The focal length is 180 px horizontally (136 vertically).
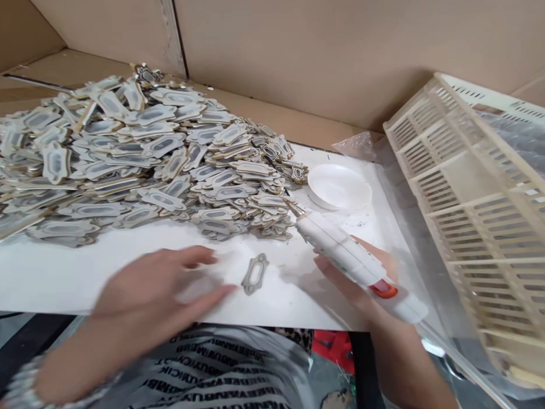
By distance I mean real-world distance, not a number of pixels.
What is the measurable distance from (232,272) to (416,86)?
0.607 m

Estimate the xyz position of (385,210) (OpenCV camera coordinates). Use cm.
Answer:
(22.3, 1.5, 34.8)

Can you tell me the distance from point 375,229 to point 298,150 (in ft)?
0.850

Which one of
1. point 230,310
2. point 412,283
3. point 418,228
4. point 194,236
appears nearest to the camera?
point 230,310

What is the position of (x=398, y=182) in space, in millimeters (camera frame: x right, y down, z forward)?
(282, -64, 393)

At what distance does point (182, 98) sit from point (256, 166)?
0.456 ft

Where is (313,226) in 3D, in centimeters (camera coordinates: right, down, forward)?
(3.0, 2.2, 13.2)

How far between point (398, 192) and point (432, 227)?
13.6cm

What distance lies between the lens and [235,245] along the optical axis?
0.253m

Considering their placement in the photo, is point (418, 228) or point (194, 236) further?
point (418, 228)

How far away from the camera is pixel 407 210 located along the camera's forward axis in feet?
1.163

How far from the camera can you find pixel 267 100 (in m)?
0.463

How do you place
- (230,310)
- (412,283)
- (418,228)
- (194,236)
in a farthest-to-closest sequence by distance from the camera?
(418,228)
(412,283)
(194,236)
(230,310)

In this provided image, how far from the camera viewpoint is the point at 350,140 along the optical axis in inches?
16.30

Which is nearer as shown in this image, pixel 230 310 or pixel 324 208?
pixel 230 310

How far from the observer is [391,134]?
0.394 m

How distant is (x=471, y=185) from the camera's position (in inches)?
9.35

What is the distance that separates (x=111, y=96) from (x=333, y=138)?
46.1cm

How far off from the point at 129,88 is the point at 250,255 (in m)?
0.300

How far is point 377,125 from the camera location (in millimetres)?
476

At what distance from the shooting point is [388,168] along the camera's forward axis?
16.16 inches

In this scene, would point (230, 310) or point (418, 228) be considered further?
point (418, 228)

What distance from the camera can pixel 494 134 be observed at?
0.209 meters
